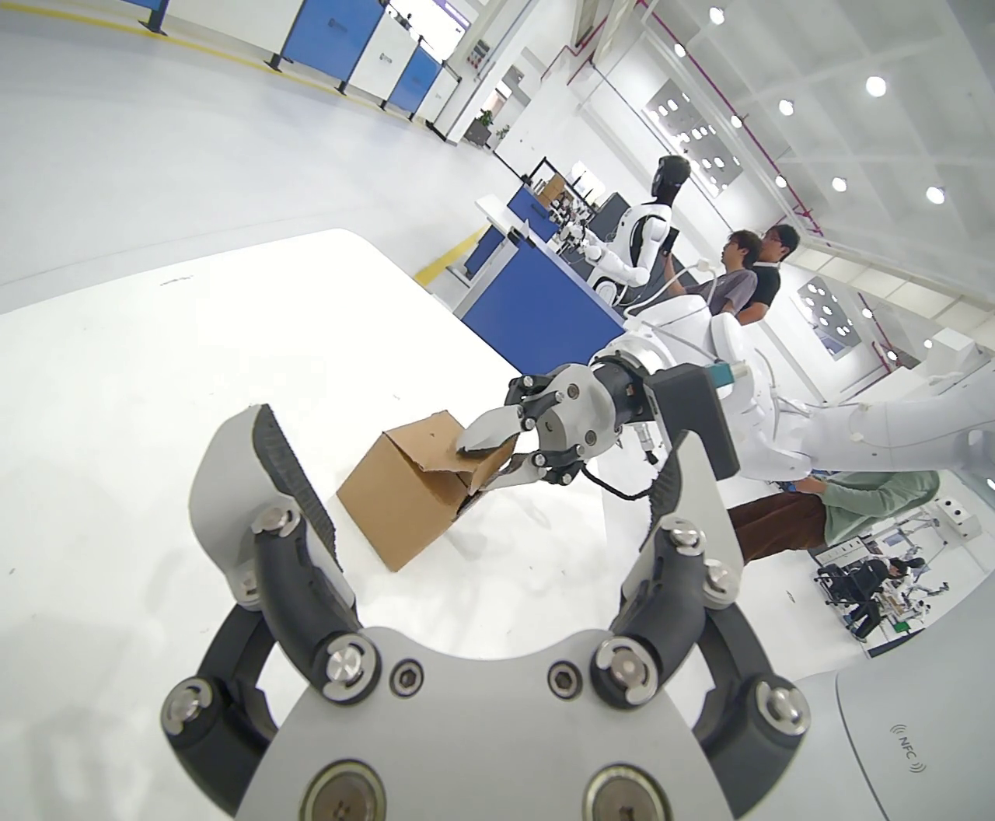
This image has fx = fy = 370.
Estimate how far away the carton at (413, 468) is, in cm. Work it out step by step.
True size ≈ 8.0 cm
Opposite edges: (379, 436), (461, 514)
Size in the image = √((461 - 379)² + (514 - 436)²) = 113 px
Depth = focal length · true size / size in the image = 370 · 8.0 / 113 = 26.2 cm
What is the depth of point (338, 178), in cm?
263.5
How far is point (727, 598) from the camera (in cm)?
7.7
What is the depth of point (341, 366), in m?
0.395
